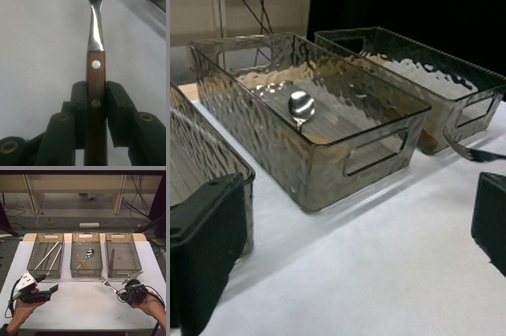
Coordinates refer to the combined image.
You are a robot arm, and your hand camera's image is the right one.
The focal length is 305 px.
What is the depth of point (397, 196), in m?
0.311
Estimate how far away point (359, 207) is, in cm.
29.2
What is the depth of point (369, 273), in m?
0.236
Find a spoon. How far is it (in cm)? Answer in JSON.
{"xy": [301, 107], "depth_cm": 39.1}
